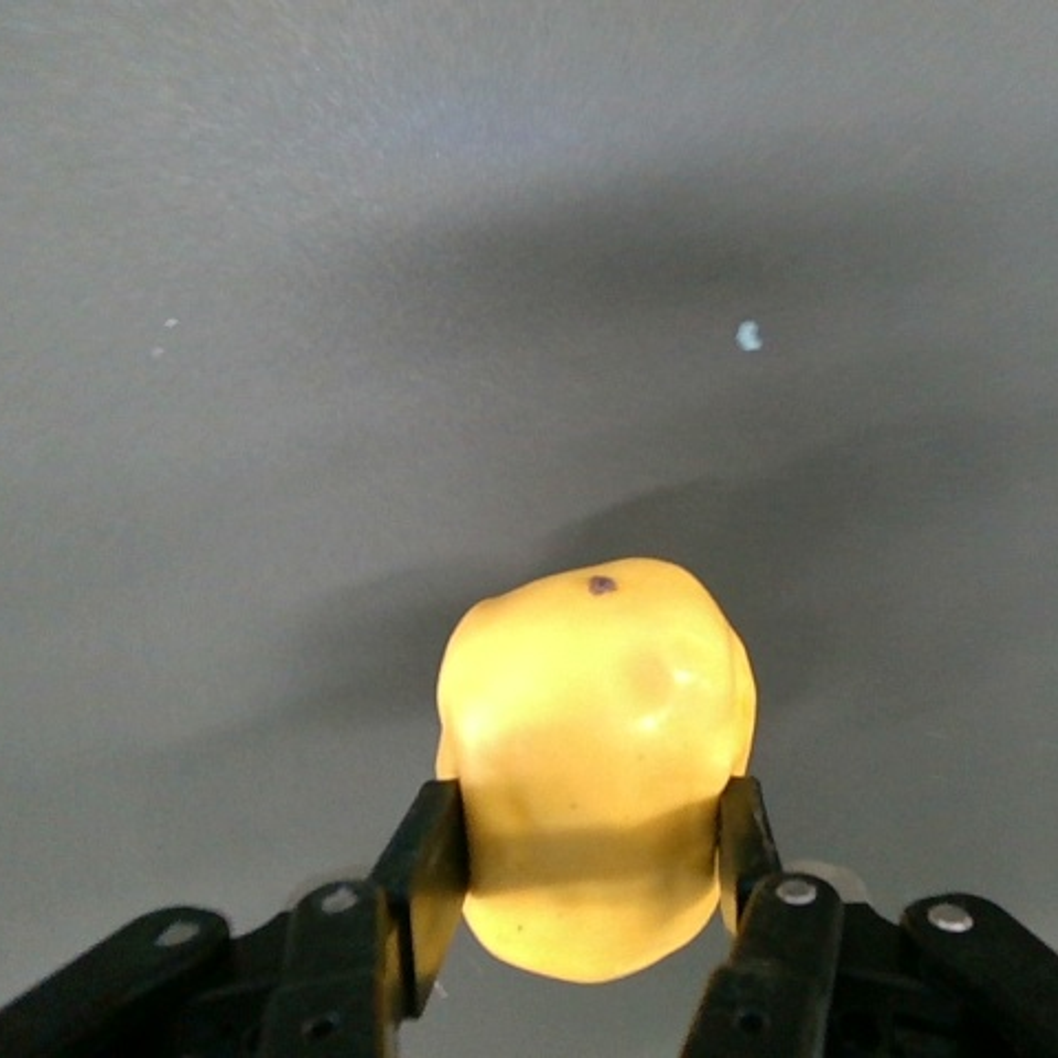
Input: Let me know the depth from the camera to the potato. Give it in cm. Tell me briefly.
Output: Measured from the camera, the potato is 14.2 centimetres away.
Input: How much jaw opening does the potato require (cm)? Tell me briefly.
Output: The potato is roughly 5.7 centimetres across.
